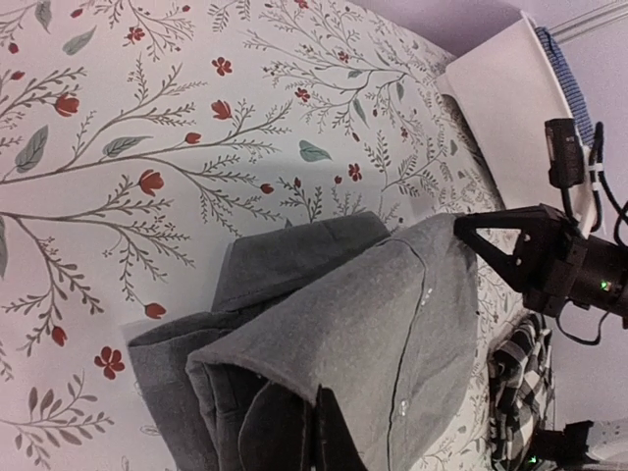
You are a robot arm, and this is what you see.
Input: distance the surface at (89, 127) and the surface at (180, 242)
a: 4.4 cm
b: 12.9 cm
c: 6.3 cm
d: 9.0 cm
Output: d: 9.0 cm
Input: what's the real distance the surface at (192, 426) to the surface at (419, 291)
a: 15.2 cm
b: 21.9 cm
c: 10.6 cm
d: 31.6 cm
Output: a: 15.2 cm
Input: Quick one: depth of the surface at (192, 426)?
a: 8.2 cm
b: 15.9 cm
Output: b: 15.9 cm
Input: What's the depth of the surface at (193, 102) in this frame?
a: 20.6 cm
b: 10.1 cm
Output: a: 20.6 cm
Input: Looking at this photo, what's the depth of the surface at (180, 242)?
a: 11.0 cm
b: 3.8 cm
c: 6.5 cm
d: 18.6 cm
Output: d: 18.6 cm
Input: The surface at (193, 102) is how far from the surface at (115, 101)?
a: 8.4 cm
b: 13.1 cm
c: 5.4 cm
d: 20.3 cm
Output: c: 5.4 cm
